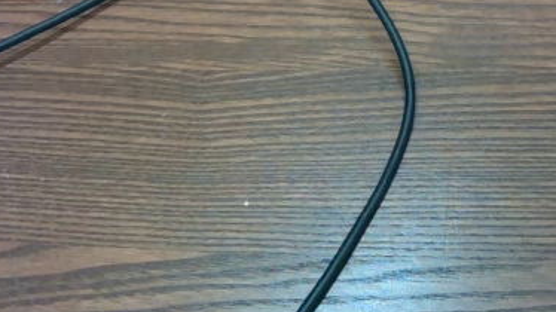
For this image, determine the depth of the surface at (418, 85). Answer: 22 centimetres
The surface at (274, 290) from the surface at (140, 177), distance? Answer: 8 centimetres
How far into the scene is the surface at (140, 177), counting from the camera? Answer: 22 centimetres
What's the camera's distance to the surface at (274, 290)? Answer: 18 centimetres
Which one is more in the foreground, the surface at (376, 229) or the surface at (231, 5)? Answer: the surface at (376, 229)
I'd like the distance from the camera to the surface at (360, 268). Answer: 18 centimetres
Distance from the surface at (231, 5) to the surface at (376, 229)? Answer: 14 centimetres
